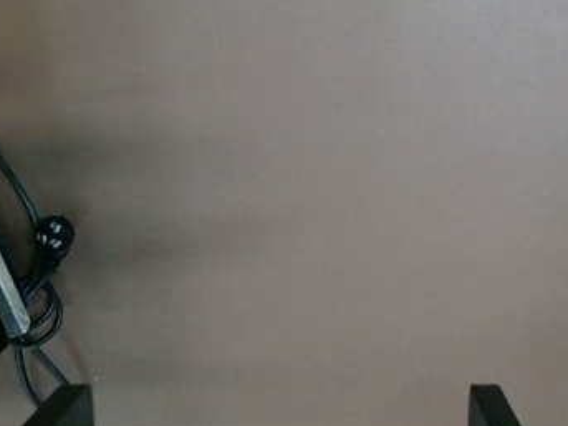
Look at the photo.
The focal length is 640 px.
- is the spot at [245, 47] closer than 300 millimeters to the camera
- no
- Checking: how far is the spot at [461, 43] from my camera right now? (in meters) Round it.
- 0.57 meters
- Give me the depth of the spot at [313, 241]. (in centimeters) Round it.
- 63 centimeters
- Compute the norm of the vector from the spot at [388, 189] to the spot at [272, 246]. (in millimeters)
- 125 millimeters
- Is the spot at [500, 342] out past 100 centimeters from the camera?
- no
